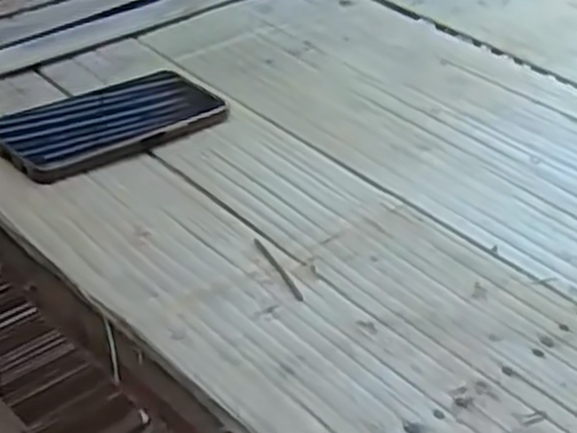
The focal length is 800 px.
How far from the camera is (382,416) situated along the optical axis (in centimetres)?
38.8

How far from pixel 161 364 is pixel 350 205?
19.0 cm

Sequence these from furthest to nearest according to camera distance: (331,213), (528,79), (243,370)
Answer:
(528,79) > (331,213) > (243,370)

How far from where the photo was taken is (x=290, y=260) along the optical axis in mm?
490

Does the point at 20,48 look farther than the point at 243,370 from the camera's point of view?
Yes

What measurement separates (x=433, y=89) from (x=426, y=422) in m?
0.371

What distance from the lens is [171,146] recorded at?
0.584 metres

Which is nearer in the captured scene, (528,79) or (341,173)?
(341,173)

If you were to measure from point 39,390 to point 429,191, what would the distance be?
0.801m

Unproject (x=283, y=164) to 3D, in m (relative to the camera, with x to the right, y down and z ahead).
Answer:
(-0.003, -0.037, 0.590)

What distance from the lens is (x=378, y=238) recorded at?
517 millimetres

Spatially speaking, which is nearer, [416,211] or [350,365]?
[350,365]

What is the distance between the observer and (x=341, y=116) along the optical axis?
65.7 cm

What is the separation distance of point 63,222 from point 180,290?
0.094m

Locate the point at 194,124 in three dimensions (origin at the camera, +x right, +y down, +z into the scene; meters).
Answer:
(-0.069, -0.067, 0.602)

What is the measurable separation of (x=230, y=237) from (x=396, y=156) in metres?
0.169

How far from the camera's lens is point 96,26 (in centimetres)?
71.4

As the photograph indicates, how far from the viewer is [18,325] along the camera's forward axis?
40.90 inches

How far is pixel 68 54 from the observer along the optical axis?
67.9cm

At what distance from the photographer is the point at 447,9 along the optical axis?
84.1 cm

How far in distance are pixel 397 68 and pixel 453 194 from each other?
0.189m

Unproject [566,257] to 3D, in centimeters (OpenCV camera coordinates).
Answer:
(18.0, 2.7, 51.3)

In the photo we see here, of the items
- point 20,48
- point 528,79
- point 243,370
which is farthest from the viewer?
point 528,79
